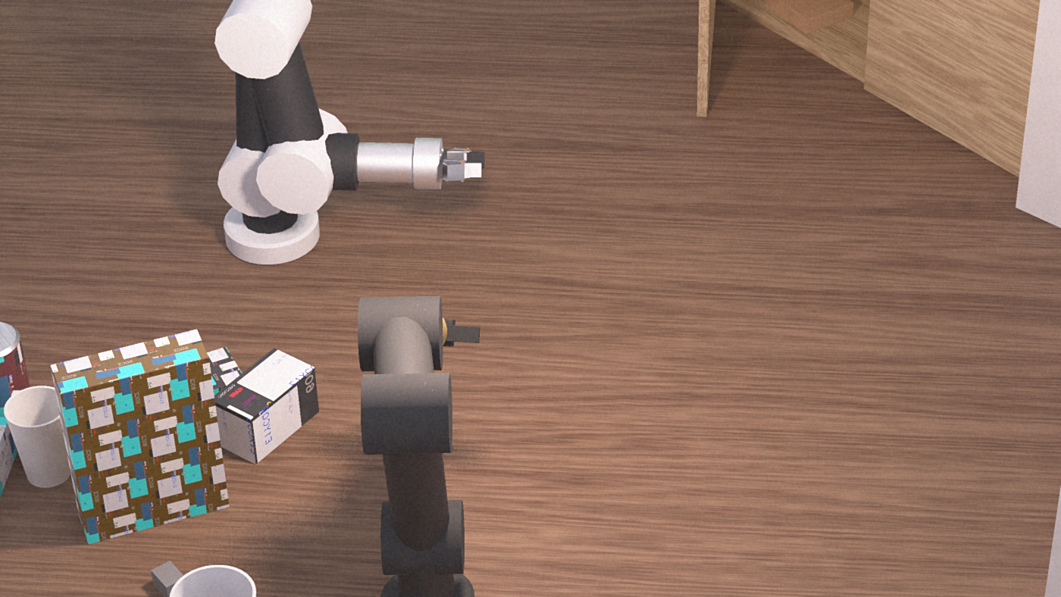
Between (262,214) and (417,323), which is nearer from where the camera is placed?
(417,323)

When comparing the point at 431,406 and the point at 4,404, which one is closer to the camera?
the point at 431,406

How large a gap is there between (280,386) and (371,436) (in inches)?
22.02

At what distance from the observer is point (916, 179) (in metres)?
3.429

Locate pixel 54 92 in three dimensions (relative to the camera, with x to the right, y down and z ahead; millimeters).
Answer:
(-706, -306, 3659)

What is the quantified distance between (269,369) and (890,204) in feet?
3.007

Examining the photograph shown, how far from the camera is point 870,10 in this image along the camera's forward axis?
352.1cm

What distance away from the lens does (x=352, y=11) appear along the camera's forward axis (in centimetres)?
381.8

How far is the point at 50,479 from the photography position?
2.967m

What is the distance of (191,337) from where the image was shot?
2.825 metres

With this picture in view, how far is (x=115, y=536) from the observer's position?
114.26 inches

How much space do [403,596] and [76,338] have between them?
699 millimetres

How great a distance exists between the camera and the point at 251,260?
330.8 centimetres

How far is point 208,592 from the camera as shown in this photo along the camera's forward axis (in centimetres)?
241.2

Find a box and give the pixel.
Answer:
(141, 435)

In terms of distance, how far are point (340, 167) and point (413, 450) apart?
78.5cm

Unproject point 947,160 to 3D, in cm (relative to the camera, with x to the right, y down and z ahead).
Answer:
(58.6, -19.3, 346.3)

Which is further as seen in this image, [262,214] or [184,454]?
[262,214]
